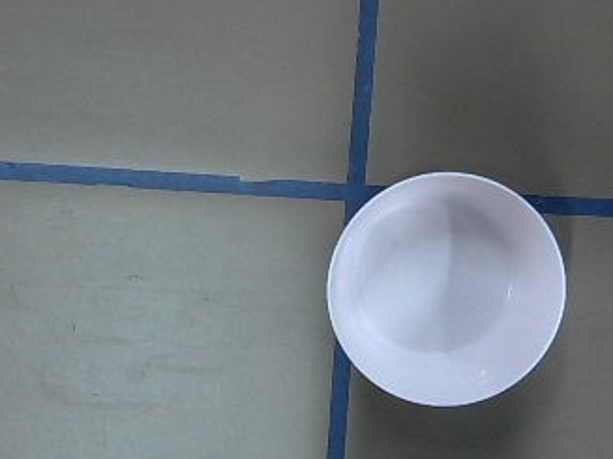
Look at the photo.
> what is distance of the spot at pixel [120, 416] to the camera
That's 49.2 centimetres.
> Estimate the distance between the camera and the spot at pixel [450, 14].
Depth: 46.6 centimetres.
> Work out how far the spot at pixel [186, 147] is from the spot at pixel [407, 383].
approx 17.4 centimetres
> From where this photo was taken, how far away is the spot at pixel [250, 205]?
Estimated at 47.8 centimetres.
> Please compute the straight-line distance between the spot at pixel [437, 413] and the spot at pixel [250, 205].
I'd say 15.8 centimetres.
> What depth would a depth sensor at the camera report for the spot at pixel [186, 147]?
Around 47.5 centimetres.
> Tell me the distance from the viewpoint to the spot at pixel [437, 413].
Estimated at 49.0 centimetres.
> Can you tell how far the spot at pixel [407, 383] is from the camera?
45.7 centimetres.
